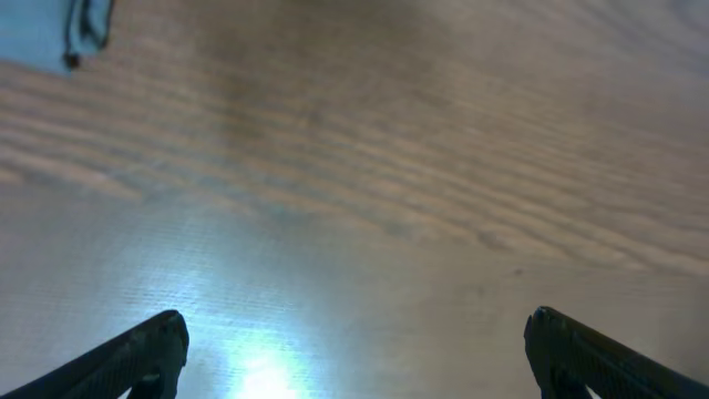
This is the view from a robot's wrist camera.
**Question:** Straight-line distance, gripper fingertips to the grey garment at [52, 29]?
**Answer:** 223 millimetres

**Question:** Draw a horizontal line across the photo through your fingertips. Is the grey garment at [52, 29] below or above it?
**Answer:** above

